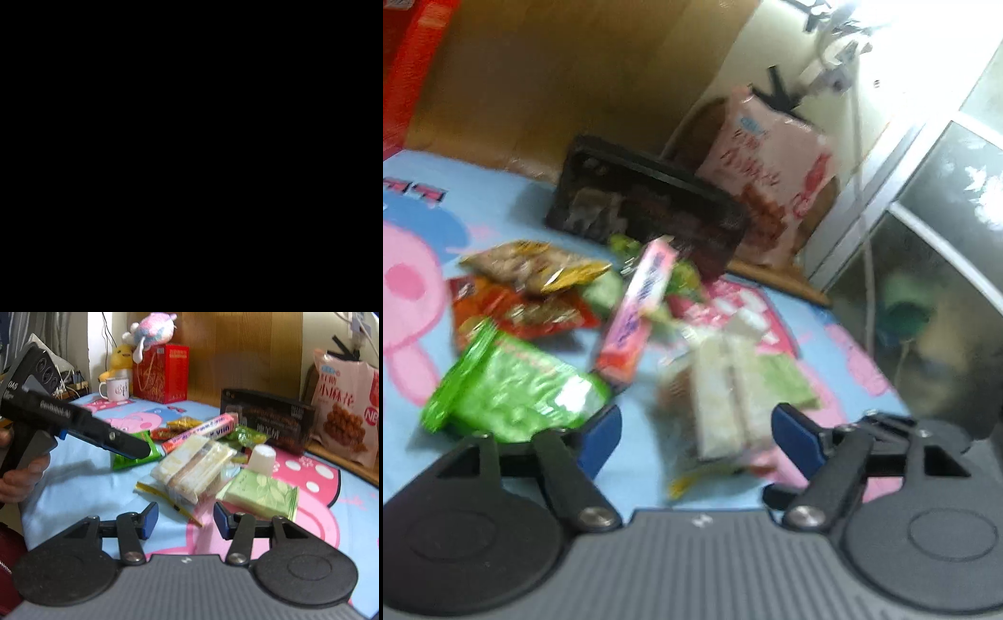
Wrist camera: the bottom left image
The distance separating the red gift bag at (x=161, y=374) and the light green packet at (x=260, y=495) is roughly forty-seven centimetres.
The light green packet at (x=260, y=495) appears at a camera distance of sixteen centimetres.
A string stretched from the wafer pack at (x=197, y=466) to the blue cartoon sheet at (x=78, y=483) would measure sixteen centimetres.
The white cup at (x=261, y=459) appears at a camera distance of nineteen centimetres.
